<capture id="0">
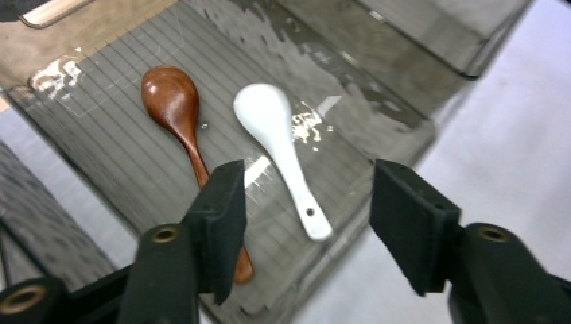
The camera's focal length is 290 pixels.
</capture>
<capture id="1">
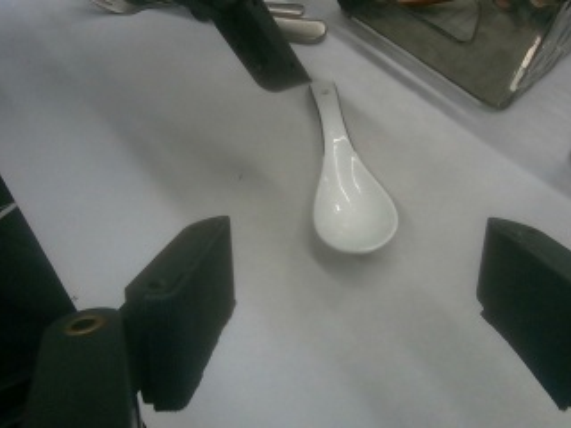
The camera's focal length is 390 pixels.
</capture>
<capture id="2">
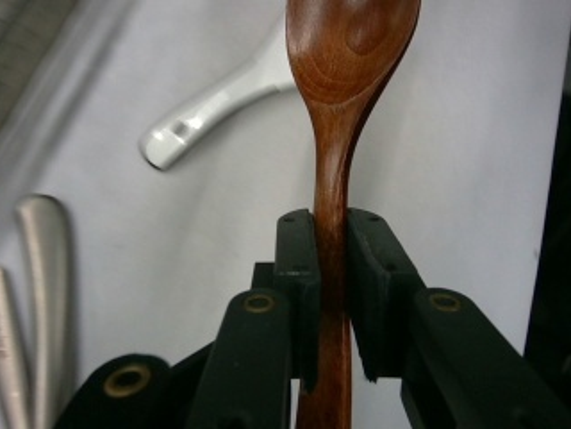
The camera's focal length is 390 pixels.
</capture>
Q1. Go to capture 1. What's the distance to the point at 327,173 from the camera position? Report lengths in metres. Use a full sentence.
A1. The z-distance from the camera to the point at 327,173 is 0.215 m.

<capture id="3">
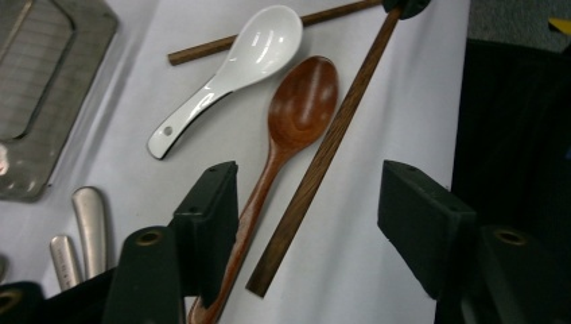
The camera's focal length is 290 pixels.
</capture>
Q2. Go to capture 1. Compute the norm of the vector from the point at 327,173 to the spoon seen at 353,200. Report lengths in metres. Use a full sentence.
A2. A straight line from the point at 327,173 to the spoon seen at 353,200 would be 0.023 m long.

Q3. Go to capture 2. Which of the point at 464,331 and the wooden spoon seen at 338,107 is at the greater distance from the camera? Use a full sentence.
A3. Between the point at 464,331 and the wooden spoon seen at 338,107, the one lying at greater depth is the wooden spoon seen at 338,107.

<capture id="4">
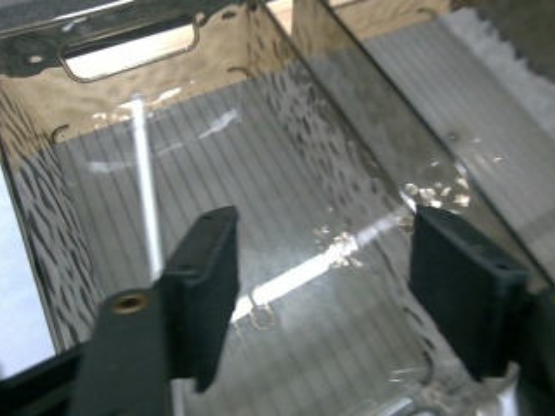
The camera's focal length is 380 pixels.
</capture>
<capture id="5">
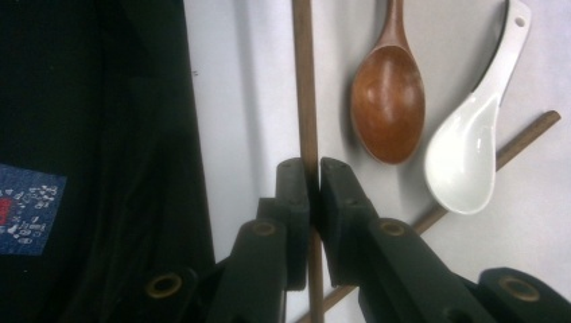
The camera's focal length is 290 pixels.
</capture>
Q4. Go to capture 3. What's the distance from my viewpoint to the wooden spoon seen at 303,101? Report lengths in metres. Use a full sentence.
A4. Seen from the camera, the wooden spoon seen at 303,101 lies at a depth of 0.184 m.

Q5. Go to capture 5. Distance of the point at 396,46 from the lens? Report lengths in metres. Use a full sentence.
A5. The picture puts the point at 396,46 at a depth of 0.158 m.

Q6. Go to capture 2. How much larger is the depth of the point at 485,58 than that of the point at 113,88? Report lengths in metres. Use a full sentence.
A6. Depth-wise, the point at 485,58 exceeds the point at 113,88 by 0.032 m.

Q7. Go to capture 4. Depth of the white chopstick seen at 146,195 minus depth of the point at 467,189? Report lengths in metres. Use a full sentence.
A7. With the point at 467,189 set to zero depth, the white chopstick seen at 146,195 sits at 0.066 m.

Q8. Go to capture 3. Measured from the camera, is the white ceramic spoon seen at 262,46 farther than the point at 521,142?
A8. nope

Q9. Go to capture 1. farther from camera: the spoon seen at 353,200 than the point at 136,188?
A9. nope

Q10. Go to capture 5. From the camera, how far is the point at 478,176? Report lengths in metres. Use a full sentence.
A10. The point at 478,176 has a depth from the camera of 0.157 m.

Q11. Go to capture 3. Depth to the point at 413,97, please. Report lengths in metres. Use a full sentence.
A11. The z-distance from the camera to the point at 413,97 is 0.203 m.

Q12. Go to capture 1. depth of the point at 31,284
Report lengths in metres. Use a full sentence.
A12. Seen from the camera, the point at 31,284 lies at a depth of 0.278 m.

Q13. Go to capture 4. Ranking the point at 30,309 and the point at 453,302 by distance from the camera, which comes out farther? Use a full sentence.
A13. Of the point at 30,309 and the point at 453,302, the more remote from the camera is the point at 30,309.

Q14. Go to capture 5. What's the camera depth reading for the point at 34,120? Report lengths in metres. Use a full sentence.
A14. Relative to the camera, the point at 34,120 sits at a depth of 0.166 m.

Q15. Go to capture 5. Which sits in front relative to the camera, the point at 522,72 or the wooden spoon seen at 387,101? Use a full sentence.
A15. Measured from the camera, the closer of the point at 522,72 and the wooden spoon seen at 387,101 is the wooden spoon seen at 387,101.

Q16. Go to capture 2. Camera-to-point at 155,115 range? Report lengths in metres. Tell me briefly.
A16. The scene depth at the point at 155,115 is 0.186 m.

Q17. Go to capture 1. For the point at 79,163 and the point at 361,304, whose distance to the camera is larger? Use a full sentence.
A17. Of the two, the point at 79,163 and the point at 361,304, the farther is the point at 79,163.

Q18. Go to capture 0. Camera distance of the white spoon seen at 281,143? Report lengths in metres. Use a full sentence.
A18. The estimated depth of the white spoon seen at 281,143 from the camera is 0.219 m.

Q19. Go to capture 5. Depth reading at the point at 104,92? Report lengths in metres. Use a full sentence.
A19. The estimated depth of the point at 104,92 from the camera is 0.202 m.

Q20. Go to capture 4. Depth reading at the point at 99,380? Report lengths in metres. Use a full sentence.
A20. The point at 99,380 lies at roughly 0.051 m from the camera.

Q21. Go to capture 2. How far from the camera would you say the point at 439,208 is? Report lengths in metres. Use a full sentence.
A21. From where the picture was taken, the point at 439,208 is about 0.192 m away.

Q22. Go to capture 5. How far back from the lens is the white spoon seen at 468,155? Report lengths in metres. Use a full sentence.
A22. From where the picture was taken, the white spoon seen at 468,155 is about 0.159 m away.

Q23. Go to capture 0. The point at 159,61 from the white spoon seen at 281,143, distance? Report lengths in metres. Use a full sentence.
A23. The Euclidean distance from the point at 159,61 to the white spoon seen at 281,143 measures 0.130 m.

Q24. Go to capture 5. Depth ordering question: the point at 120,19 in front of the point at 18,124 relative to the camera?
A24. nope

